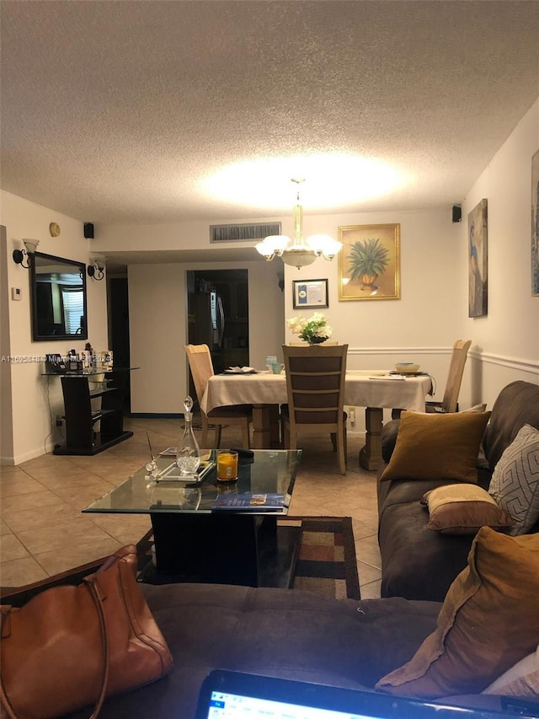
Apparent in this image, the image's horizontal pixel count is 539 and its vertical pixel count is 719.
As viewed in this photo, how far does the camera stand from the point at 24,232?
4.66 metres

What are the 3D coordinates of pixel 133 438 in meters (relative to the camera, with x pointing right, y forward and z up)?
(-1.50, 5.52, -0.87)

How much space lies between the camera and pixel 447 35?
2.17 metres

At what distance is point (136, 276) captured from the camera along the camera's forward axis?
6.79 meters

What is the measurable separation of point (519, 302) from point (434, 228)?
2455 mm

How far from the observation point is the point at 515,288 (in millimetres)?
3170

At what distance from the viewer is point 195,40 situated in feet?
7.18

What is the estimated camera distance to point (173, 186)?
4.35 metres

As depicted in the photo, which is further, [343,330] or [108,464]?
[343,330]

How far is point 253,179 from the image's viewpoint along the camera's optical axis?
13.6 ft

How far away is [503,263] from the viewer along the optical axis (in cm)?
346

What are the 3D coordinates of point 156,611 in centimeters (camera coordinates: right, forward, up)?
(-28, 123, -62)

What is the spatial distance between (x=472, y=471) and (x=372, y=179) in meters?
2.82

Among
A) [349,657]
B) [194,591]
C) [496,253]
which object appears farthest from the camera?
[496,253]

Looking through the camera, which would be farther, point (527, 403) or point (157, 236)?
point (157, 236)

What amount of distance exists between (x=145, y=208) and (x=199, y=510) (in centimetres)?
394

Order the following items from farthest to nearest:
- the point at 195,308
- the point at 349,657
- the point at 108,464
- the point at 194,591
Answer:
the point at 195,308, the point at 108,464, the point at 194,591, the point at 349,657

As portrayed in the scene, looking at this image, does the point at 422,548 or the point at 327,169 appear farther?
the point at 327,169

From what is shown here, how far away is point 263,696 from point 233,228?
5366 mm

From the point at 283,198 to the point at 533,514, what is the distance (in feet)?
12.7

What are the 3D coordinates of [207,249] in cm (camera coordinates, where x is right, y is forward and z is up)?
(-71, 576, 126)

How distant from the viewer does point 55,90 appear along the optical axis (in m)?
2.62

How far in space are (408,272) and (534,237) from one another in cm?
269
